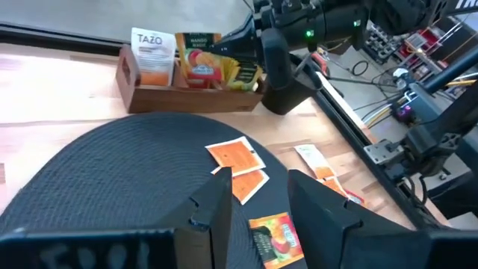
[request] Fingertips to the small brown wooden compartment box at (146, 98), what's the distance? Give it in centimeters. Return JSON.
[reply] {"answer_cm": 28.5}
